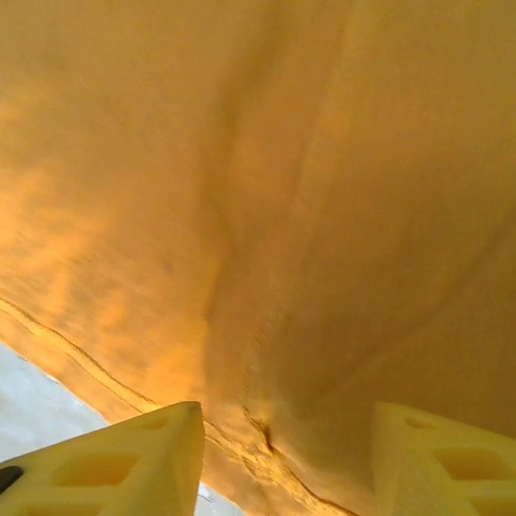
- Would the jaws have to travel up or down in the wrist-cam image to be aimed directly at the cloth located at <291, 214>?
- up
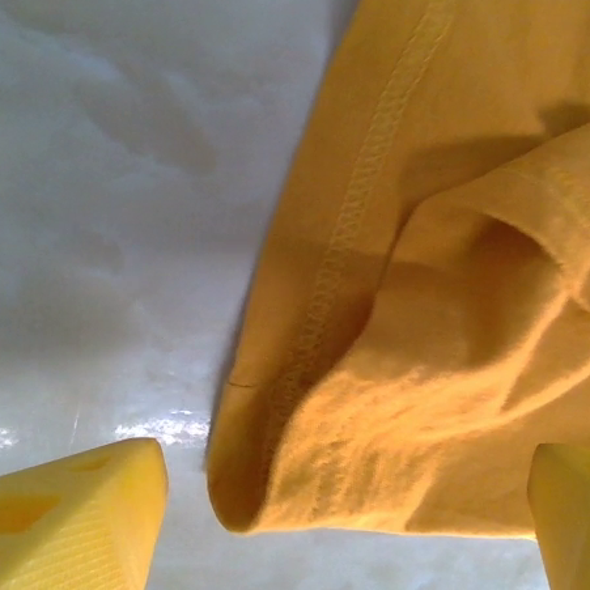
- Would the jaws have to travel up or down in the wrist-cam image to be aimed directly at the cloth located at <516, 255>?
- up
